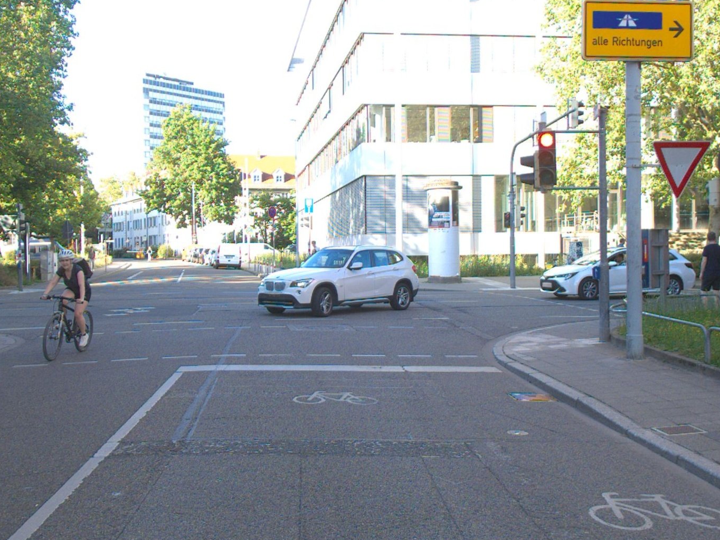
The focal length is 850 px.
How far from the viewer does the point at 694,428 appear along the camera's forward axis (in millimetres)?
7463

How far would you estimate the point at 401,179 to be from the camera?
142 feet

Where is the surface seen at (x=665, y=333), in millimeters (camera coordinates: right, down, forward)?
(4276, 842, 12038)

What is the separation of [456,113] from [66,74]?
25.8m

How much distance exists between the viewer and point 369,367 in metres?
11.4

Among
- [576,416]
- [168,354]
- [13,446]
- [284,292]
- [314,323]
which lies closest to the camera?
[13,446]

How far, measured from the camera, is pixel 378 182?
4717 centimetres

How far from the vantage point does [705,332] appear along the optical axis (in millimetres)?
11743

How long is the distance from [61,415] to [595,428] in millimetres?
5054

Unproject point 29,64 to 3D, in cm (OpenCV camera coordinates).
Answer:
(-1319, -780, 3358)

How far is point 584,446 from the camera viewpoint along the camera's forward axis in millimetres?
7067

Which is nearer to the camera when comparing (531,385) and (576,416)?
(576,416)

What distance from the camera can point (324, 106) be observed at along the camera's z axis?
66245 mm

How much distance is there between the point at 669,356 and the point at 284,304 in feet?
37.4

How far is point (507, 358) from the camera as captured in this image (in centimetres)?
1231

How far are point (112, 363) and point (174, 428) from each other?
492 centimetres

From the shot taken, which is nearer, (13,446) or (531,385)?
(13,446)

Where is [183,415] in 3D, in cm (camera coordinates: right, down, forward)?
(-166, 131, 805)

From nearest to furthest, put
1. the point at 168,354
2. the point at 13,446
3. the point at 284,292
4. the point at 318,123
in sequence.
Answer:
the point at 13,446 → the point at 168,354 → the point at 284,292 → the point at 318,123

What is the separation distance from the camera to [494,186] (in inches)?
2237

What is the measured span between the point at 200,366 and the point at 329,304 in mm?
8083

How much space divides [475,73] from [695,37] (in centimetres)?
3741

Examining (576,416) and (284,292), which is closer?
(576,416)
